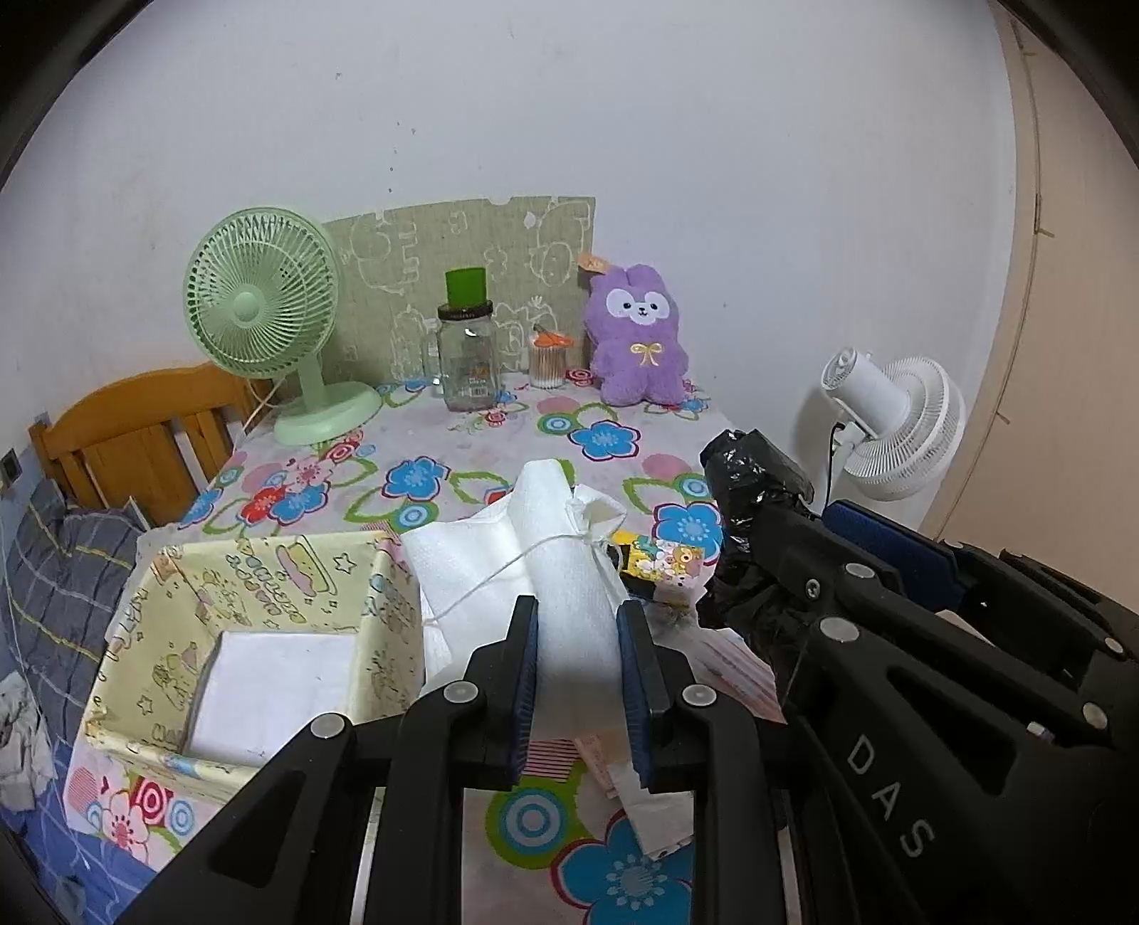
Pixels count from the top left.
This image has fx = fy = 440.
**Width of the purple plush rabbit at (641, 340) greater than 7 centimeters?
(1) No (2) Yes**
2

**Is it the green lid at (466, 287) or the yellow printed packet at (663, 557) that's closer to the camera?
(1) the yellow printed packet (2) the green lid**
1

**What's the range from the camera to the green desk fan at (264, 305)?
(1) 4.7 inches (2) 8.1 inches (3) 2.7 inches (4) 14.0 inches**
4

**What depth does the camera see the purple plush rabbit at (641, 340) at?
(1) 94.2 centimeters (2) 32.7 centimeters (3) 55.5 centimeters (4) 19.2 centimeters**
3

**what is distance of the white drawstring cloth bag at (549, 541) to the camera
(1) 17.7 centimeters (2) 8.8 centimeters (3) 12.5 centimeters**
3

